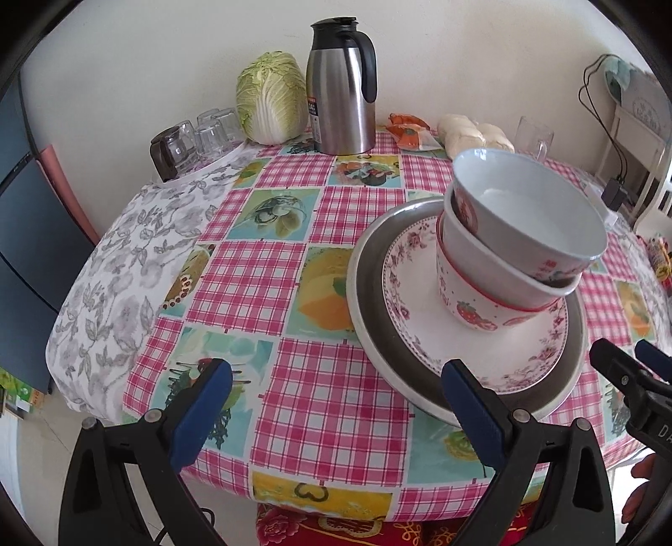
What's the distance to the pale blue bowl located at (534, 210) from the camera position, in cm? 13.8 cm.
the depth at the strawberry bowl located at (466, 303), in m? 0.156 m.
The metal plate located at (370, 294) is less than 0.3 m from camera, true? Yes.
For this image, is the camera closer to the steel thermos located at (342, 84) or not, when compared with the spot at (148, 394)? No.
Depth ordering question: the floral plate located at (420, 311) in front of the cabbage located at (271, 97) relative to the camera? Yes.
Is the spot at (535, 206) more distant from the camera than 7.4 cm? Yes.
